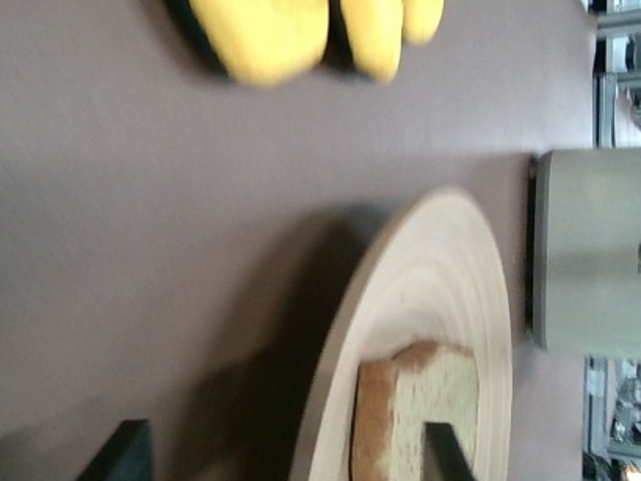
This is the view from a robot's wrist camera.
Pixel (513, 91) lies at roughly 621 millimetres from the camera.
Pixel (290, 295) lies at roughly 260 millimetres from the camera.
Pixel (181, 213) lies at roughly 200 millimetres from the camera.
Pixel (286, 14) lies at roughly 213 millimetres from the camera.
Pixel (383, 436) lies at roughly 266 millimetres from the camera.
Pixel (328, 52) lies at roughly 281 millimetres from the camera.
